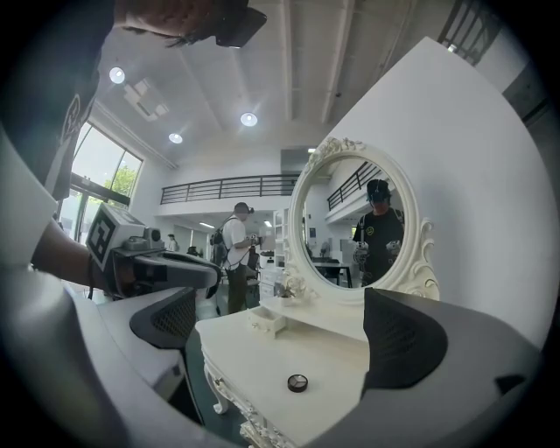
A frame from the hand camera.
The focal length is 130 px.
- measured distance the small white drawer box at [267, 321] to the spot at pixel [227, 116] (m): 5.5
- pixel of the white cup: white cup not found
